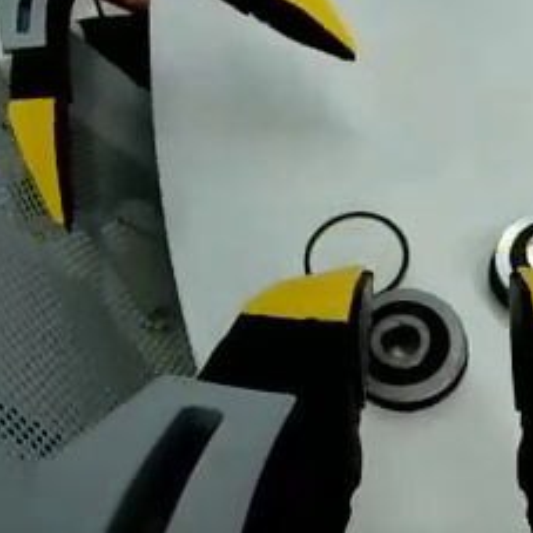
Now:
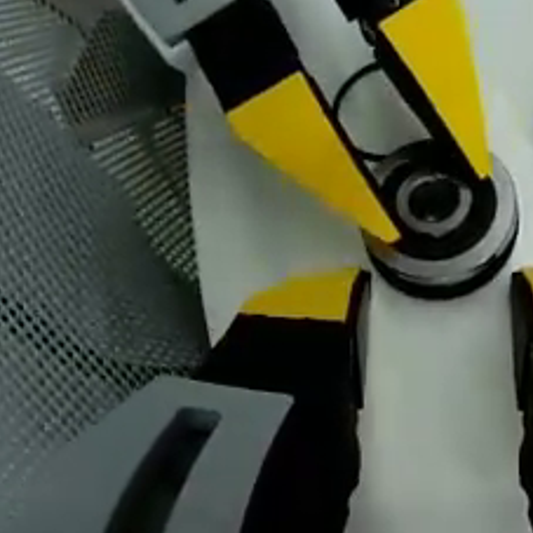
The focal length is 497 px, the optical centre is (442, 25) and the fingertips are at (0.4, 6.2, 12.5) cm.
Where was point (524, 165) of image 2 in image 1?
[468, 303]
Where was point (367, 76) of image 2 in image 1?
[336, 224]
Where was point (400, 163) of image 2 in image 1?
[372, 309]
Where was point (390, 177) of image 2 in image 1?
[365, 321]
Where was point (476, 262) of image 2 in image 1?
[436, 386]
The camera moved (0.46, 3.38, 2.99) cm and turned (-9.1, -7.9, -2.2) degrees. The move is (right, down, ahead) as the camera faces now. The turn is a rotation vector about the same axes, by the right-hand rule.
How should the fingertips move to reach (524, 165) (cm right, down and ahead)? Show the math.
In image 1: (468, 303)
Lens distortion: too large to triangulate
Depth by eye ≈ 14.7 cm
Right of the camera ≈ 2.5 cm
Down from the camera ≈ 4.3 cm
From the fingertips = (right, down, depth) − fingertips = (2.5, 4.3, 14.7) − (0.4, 6.2, 12.5) = (2.1, -1.9, 2.2) cm
Would closing now pinch that exact spot? no
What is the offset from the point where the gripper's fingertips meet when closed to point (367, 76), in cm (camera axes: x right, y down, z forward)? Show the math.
In image 1: (336, 224)
Lens distortion: too large to triangulate
Depth by eye ≈ 18.1 cm
Right of the camera = (x − centre x) × depth ÷ focal length = (367 − 442) × 18.1 ÷ 497 = -2.7 cm
Down from the camera = (y − centre y) × depth ÷ focal length = (76 − 25) × 18.1 ÷ 497 = 1.9 cm
From the fingertips = (right, down, depth) − fingertips = (-2.7, 1.9, 18.1) − (0.4, 6.2, 12.5) = (-3.1, -4.3, 5.6) cm
Would closing now pinch that exact spot? no
